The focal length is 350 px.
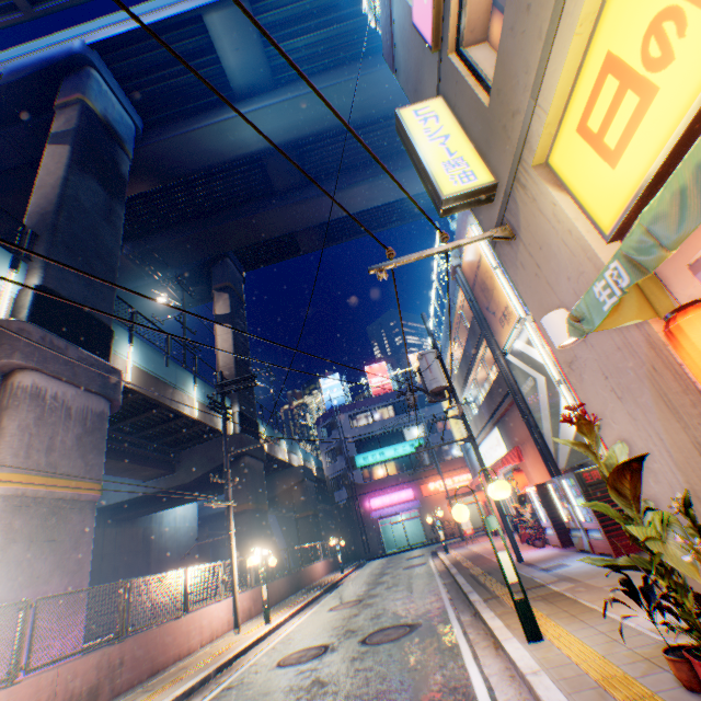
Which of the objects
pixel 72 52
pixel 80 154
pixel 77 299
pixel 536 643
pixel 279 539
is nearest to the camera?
pixel 536 643

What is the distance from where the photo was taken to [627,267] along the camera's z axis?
245 centimetres

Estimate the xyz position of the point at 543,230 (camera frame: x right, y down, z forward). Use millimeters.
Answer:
(2508, -1556, 4547)

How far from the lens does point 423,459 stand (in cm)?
2766

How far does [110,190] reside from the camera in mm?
15797

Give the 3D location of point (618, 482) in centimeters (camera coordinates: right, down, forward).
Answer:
(275, 135, 360)

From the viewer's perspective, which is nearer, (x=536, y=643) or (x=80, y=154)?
(x=536, y=643)

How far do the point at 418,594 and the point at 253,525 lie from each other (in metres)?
12.0

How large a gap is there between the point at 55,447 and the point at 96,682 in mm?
5669

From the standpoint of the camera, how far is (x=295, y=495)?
3344cm

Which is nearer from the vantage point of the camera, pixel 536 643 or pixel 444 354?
pixel 536 643

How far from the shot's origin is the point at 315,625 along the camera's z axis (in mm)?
10922

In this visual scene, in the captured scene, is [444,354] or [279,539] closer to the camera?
[444,354]

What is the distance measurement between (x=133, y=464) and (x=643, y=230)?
22130 millimetres

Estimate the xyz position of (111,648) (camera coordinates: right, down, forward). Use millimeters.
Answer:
(-5430, 6773, 7953)

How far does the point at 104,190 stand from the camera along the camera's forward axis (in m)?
15.4

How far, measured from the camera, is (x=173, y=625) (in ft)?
32.7

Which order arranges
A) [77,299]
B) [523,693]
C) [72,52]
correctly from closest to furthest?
[523,693] → [77,299] → [72,52]

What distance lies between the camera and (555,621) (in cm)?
557

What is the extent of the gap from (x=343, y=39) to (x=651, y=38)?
2280 cm

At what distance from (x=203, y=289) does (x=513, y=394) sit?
26.2 metres

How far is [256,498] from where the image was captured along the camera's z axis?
852 inches

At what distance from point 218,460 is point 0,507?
1359 centimetres
